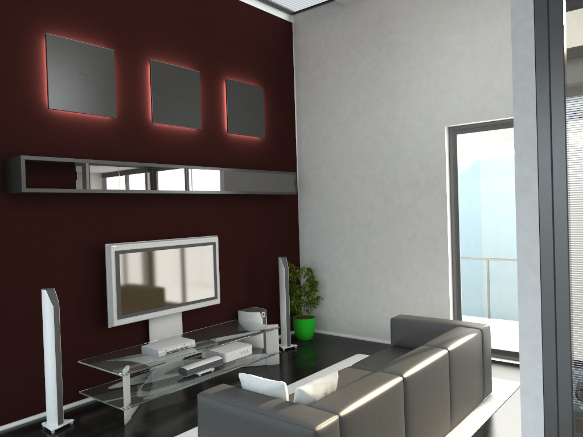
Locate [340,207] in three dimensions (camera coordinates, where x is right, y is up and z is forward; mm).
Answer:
(677, 153, 6938)

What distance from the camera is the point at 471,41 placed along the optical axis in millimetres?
5748

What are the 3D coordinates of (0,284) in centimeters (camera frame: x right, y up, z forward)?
(-245, -56, 425)

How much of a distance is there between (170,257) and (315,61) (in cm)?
355

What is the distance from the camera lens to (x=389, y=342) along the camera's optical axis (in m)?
6.50

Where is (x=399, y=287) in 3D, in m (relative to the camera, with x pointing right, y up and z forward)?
(1.37, -0.87, 6.41)

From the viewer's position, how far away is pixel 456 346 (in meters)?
4.00

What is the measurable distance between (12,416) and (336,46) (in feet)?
18.5

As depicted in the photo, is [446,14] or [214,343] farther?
[446,14]

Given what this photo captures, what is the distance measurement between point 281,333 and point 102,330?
2344mm

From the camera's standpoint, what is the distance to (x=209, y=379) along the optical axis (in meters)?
5.36

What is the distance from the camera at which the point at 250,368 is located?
5.68 meters

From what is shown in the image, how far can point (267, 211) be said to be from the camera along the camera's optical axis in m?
6.89

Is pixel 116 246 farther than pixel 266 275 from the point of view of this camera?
No

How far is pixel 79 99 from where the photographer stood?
4762mm

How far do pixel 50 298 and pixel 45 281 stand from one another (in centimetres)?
41

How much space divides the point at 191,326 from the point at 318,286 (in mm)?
2099

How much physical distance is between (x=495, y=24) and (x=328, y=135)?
2.48 meters

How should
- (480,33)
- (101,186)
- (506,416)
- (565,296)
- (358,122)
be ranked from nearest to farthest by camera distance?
(565,296) < (506,416) < (101,186) < (480,33) < (358,122)

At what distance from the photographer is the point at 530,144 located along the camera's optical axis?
1170mm

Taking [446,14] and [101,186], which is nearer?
[101,186]

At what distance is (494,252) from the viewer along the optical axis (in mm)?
5759

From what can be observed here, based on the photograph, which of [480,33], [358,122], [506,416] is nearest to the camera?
[506,416]
